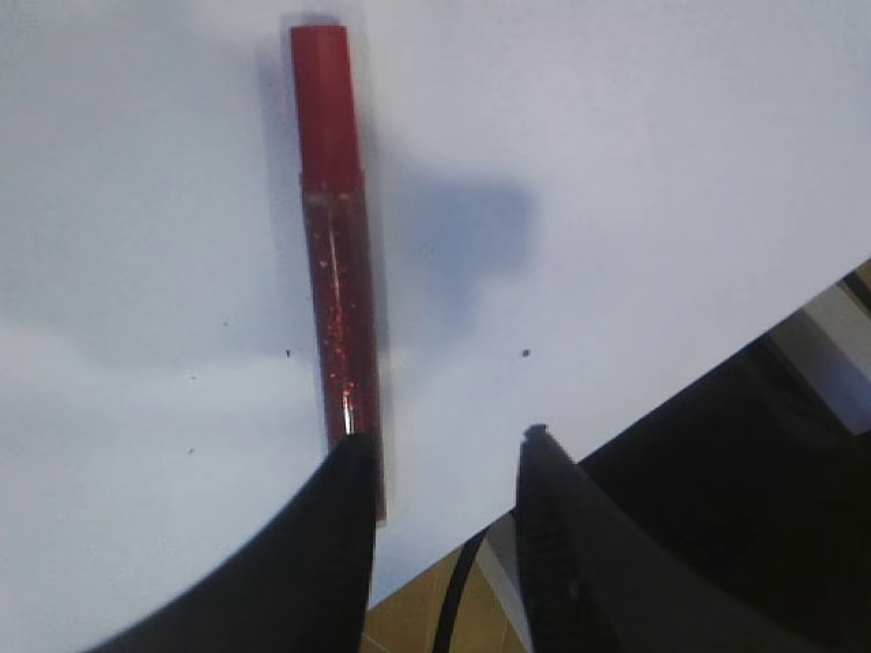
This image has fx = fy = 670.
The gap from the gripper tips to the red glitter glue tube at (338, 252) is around 0.055 m.
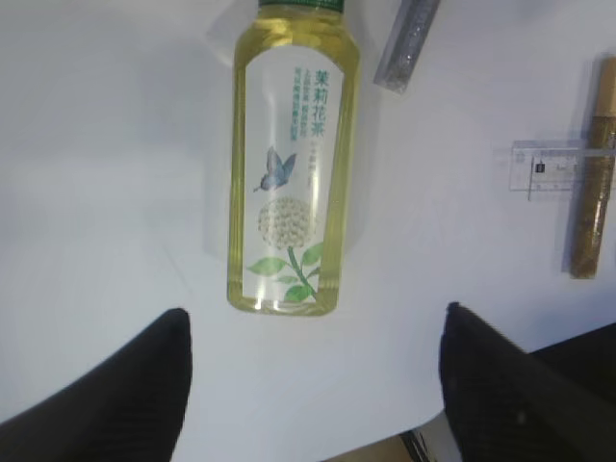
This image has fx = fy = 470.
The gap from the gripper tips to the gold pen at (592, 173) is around 0.232 m.
